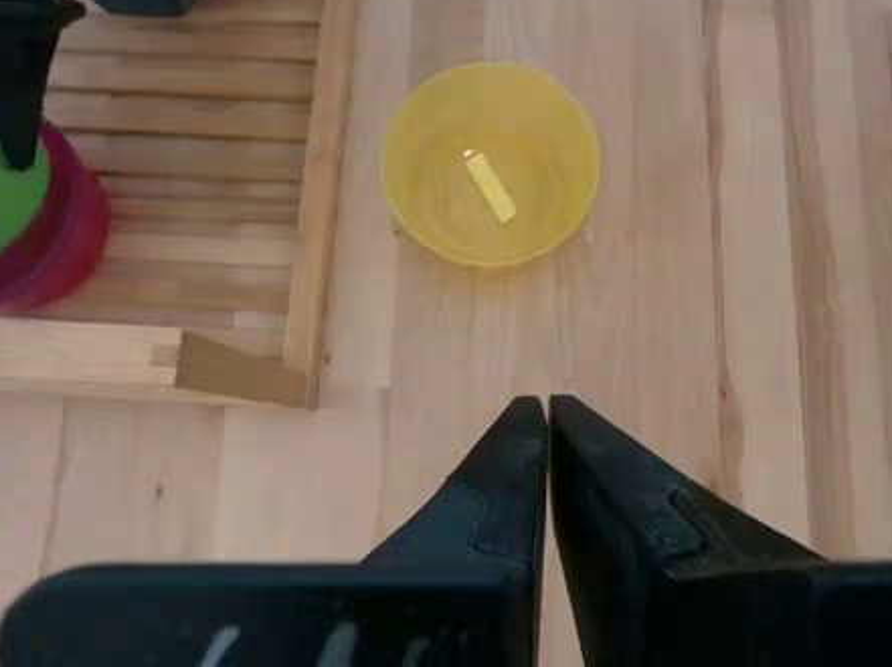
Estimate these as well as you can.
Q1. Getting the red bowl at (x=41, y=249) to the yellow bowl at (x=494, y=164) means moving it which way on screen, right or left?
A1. right

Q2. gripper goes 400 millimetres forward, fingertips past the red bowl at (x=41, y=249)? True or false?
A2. True.

